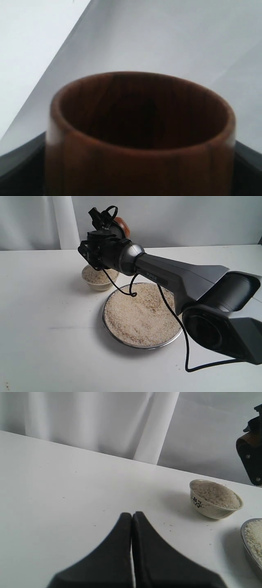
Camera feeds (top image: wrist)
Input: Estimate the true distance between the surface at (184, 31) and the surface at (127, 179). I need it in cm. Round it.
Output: 30
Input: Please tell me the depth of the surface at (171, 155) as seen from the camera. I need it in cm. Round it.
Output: 6
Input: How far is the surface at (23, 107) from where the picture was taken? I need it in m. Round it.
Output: 0.42
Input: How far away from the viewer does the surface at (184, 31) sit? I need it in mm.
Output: 319
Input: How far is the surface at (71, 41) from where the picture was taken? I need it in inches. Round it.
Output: 15
